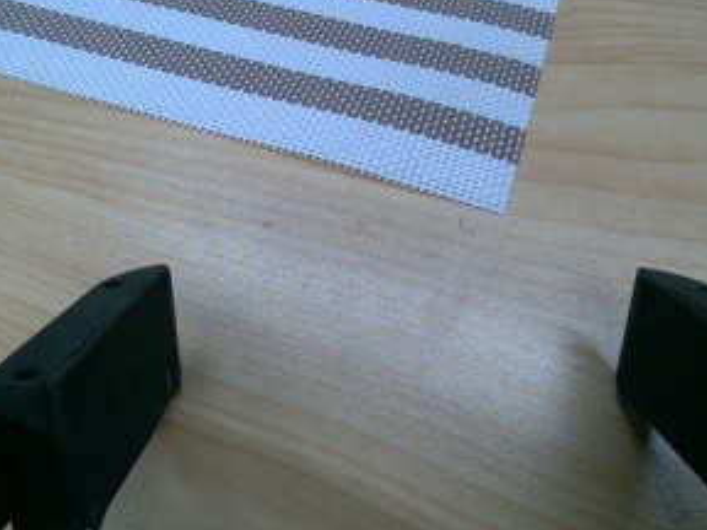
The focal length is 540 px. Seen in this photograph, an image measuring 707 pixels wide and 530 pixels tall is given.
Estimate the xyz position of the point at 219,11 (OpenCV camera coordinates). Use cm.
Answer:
(-3.8, -7.2, 15.0)

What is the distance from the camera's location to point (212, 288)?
0.111 metres

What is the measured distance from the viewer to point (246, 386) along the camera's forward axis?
0.334ft

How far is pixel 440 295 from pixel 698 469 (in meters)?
0.052

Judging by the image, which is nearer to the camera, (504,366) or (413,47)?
(504,366)

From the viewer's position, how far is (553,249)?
11.5 cm

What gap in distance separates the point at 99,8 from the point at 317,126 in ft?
0.256

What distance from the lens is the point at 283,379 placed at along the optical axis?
10.2 cm

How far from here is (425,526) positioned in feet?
0.299

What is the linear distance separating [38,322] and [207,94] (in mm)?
67

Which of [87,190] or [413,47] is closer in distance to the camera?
[87,190]

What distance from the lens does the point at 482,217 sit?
119 mm

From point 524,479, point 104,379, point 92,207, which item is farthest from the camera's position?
point 92,207

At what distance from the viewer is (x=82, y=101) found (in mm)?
134

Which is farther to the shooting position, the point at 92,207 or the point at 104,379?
the point at 92,207

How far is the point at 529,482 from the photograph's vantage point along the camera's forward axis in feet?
0.309

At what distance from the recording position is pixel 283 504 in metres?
0.093

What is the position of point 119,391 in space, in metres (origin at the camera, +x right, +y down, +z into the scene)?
(-0.030, 0.016, 0.069)

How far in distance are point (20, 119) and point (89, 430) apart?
0.340 ft

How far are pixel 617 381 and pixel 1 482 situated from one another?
9.9cm

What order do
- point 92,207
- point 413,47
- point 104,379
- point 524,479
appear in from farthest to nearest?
point 413,47 > point 92,207 > point 524,479 > point 104,379

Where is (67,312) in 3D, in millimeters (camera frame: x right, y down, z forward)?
(-38, 6, 70)

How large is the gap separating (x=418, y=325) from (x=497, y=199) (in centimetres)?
3.6
